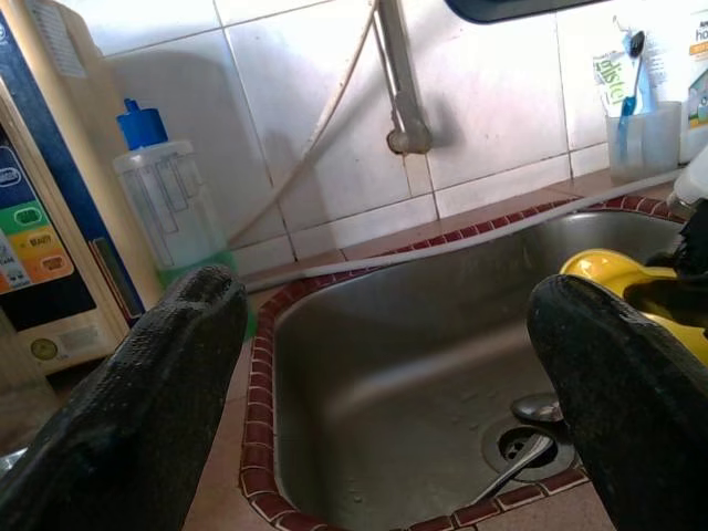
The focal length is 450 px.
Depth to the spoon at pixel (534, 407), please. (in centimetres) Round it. 43cm
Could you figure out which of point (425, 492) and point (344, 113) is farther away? Point (344, 113)
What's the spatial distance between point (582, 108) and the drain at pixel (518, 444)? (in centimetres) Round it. 44cm
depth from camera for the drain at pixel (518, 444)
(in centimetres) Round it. 41cm
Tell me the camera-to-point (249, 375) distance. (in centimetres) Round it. 33cm
